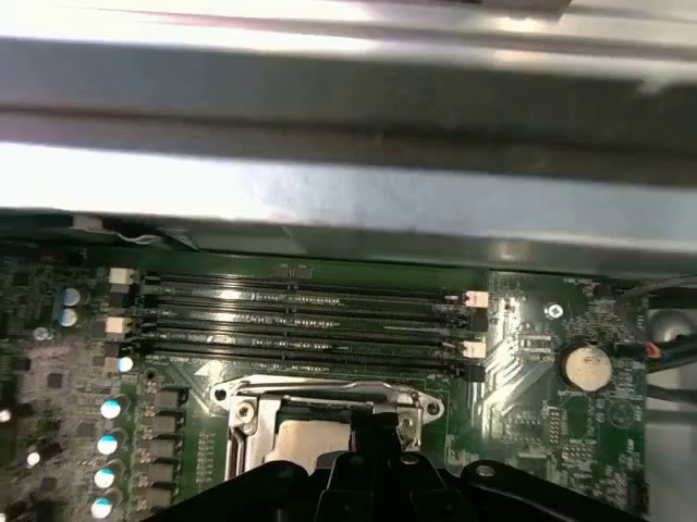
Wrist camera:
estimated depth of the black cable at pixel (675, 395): 20.7 cm
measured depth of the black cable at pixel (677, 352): 20.0 cm
